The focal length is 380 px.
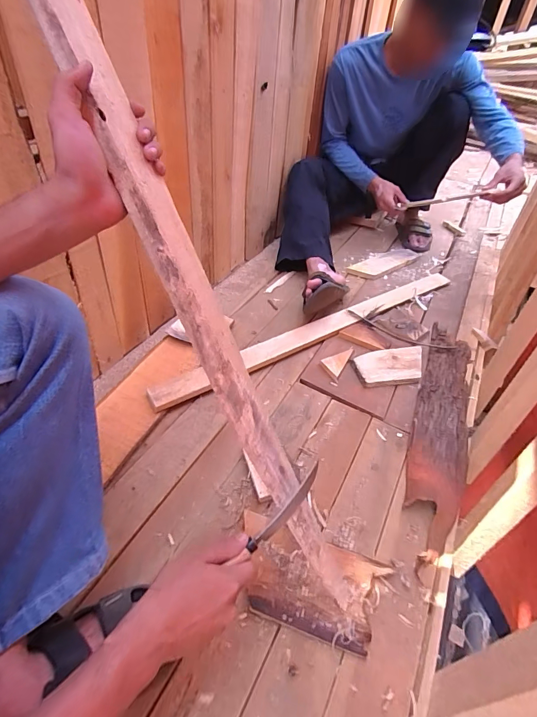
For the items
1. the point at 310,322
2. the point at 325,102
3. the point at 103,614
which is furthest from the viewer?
the point at 325,102

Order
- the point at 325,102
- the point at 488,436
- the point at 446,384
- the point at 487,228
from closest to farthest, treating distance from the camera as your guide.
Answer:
1. the point at 488,436
2. the point at 446,384
3. the point at 325,102
4. the point at 487,228

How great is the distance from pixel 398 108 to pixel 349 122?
0.552 feet

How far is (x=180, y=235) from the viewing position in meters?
0.375

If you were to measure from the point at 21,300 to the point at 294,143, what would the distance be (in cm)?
104.6

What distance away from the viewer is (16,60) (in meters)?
0.437

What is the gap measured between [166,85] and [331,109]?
2.631ft

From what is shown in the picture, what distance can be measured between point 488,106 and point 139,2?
108.0 cm

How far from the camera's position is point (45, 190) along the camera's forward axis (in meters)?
0.292

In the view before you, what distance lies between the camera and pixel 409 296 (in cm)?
106.5

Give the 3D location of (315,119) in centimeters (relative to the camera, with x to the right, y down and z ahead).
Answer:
(16.4, -83.7, 119.4)

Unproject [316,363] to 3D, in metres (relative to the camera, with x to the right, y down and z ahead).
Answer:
(0.114, 0.000, 0.884)

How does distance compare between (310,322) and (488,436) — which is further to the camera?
(310,322)

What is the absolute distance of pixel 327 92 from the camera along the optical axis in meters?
1.171

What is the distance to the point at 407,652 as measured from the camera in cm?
54.8

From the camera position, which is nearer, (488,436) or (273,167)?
(488,436)

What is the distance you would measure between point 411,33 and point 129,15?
0.842 m

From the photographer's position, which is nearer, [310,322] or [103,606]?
[103,606]

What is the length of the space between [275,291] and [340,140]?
65.2cm

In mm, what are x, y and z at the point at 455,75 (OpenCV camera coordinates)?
(560, -852, 1011)

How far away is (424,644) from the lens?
1.850 feet

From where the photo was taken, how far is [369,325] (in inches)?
38.01

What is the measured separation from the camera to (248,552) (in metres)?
0.453
